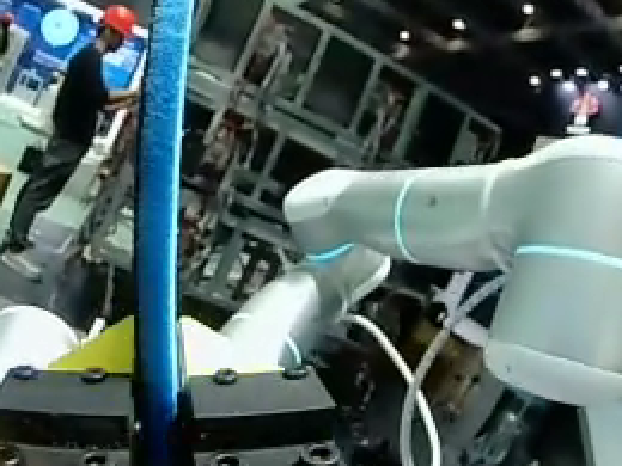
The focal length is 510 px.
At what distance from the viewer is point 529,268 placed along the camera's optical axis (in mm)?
331

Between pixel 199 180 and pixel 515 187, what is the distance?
201.0 cm

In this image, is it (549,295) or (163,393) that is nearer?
(163,393)

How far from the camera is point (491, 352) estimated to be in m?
0.34

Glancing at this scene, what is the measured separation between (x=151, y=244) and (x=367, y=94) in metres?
2.39

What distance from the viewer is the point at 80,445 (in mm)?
75

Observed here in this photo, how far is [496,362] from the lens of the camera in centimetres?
34.0

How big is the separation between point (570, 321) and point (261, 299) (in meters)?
0.37

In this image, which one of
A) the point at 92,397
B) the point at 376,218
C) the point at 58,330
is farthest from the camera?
the point at 376,218

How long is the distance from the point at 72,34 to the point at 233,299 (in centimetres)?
452.7

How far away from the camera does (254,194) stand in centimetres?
238.3

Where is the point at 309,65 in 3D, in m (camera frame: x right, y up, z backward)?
(0.010, 0.753, -2.223)

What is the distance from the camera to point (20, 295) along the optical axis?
7.929ft

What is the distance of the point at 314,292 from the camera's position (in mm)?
612

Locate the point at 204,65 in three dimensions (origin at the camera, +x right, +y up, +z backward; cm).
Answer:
(-45.9, 73.7, -211.3)

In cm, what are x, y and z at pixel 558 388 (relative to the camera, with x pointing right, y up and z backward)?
(17.4, -11.1, -30.8)

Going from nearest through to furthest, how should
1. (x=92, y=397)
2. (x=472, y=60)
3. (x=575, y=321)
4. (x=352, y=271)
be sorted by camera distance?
(x=92, y=397)
(x=575, y=321)
(x=352, y=271)
(x=472, y=60)

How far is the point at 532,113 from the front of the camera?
675.8 cm

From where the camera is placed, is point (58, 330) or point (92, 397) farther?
point (58, 330)

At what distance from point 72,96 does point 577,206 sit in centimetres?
306.9

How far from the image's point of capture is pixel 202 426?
0.260ft

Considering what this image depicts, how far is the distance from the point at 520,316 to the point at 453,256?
0.460 ft

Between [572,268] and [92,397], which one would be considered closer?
[92,397]
